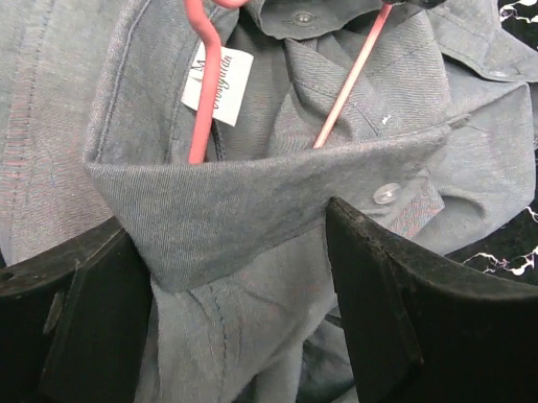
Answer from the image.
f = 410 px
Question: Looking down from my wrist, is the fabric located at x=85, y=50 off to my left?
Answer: yes

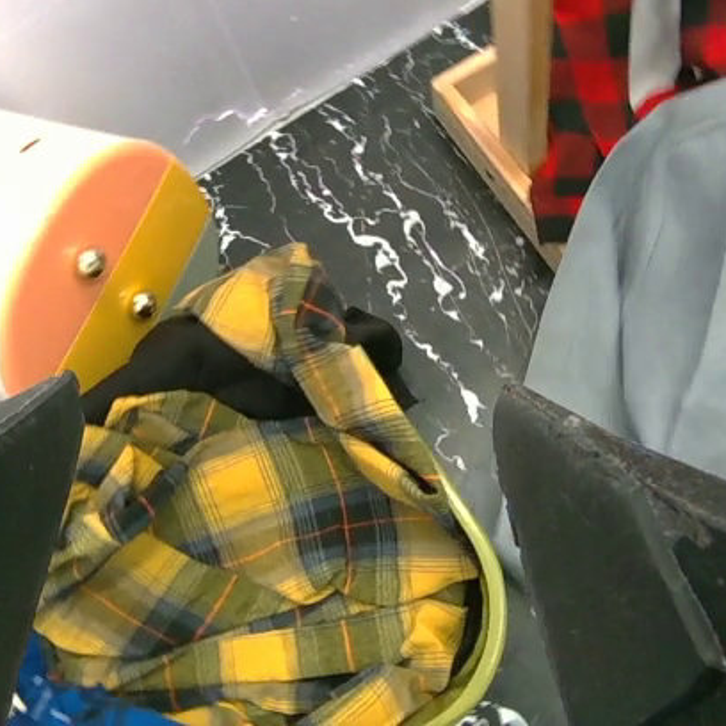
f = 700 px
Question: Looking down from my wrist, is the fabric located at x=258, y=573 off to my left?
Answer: yes

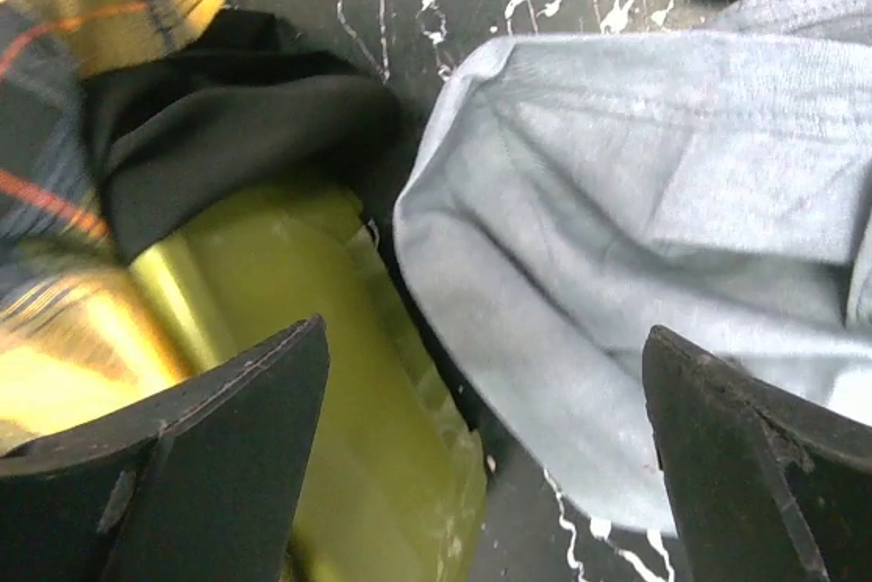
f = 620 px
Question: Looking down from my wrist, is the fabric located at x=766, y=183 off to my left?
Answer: no

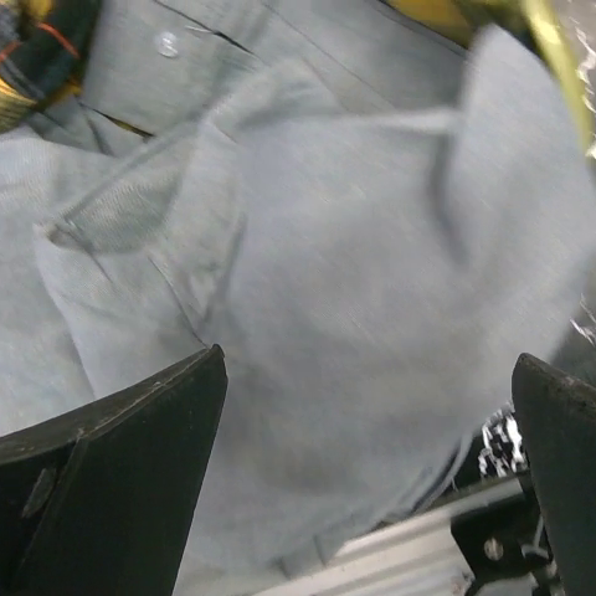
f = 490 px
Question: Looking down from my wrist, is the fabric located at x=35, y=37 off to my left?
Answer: yes

